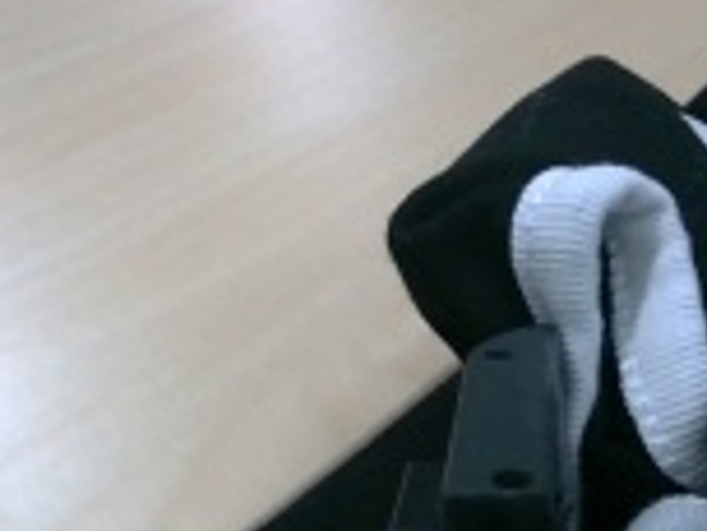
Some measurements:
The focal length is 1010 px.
[request] Find the real distance, not the image one, between point (11, 320) and point (62, 20). No need to be exact.
[reply] Around 20 centimetres.
[request] Find the real distance, not the image one, between the white strap at (630, 279) and point (11, 39). No need to be exact.
[reply] Around 38 centimetres.
[request] Find the real distance, not the image one, between point (210, 214) and point (566, 320). No need to be exact.
[reply] Around 20 centimetres.
[request] Find the real distance, not the image one, between point (34, 103) and point (348, 173). No need to be exact.
[reply] Around 14 centimetres.
